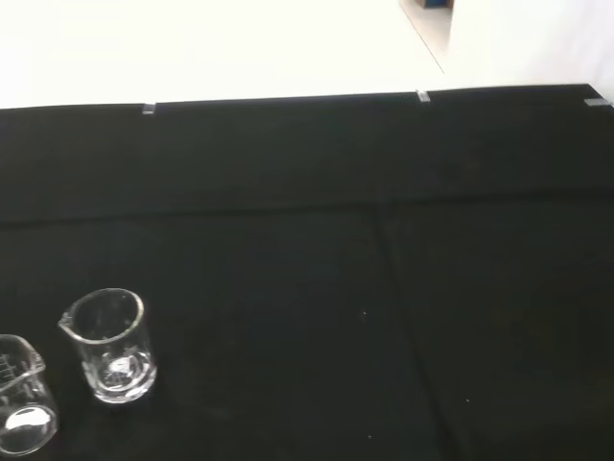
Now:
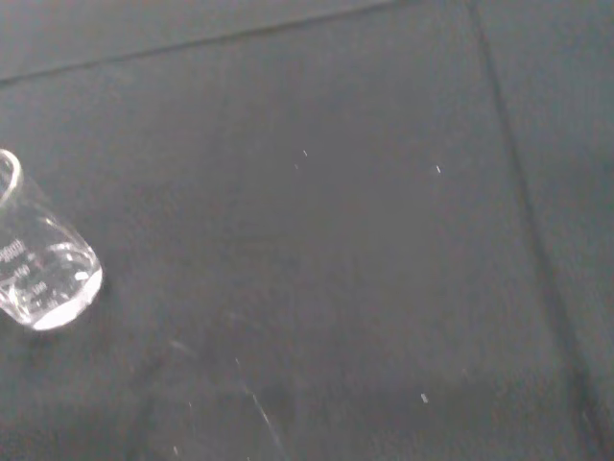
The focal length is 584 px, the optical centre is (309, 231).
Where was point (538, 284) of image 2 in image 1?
[423, 384]
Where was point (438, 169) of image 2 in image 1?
[364, 315]
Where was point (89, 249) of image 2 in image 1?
[151, 352]
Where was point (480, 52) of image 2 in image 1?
[381, 244]
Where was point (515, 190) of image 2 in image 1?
[407, 331]
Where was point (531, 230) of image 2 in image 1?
[417, 354]
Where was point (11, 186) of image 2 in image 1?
[138, 313]
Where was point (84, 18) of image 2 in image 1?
[93, 175]
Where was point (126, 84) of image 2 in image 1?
[141, 233]
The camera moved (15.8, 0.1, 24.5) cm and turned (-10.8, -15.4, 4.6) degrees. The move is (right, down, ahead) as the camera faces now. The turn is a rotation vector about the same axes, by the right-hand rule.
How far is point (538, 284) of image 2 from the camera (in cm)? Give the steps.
Same point in image 1: (423, 384)
Lens distortion: small
Without the rotation = (423, 384) rotated by (10.8, 15.4, -4.6) degrees = (602, 262)
Parallax in x = 602 - 538 = 64 px
Pixels from centre = 602 - 309 = 293 px
Depth = (focal length * move right - pixels from centre * move ahead) / parallax = (584 * 15.8 - 293 * 24.5) / 64 = (9227.2 - 7178.5) / 64 = 2048.7 / 64 = 32.0 cm
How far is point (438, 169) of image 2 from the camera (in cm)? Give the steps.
Same point in image 1: (364, 315)
Lens distortion: small
Without the rotation = (364, 315) rotated by (10.8, 15.4, -4.6) degrees = (532, 194)
Parallax in x = 532 - 438 = 94 px
Pixels from centre = 532 - 309 = 223 px
Depth = (focal length * move right - pixels from centre * move ahead) / parallax = (584 * 15.8 - 223 * 24.5) / 94 = (9227.2 - 5463.5) / 94 = 3763.7 / 94 = 40.0 cm
